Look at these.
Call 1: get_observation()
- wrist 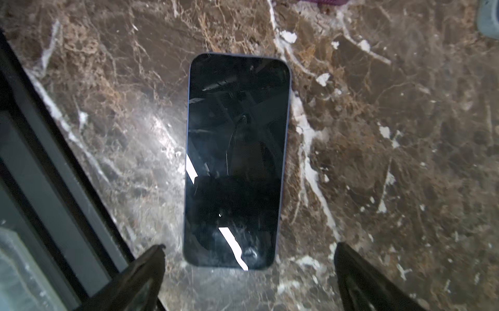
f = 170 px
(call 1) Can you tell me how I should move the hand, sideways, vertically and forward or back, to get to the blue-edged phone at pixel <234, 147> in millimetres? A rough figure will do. 9 millimeters left / 33 millimeters up / 57 millimeters forward.
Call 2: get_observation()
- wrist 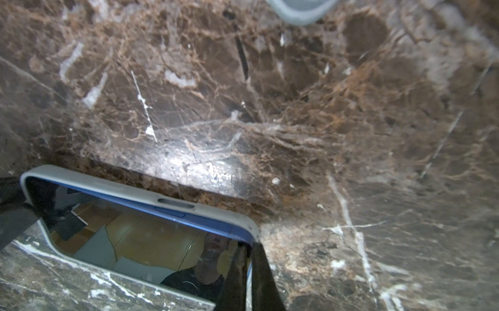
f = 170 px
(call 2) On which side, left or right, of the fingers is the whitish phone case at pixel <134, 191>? Left.
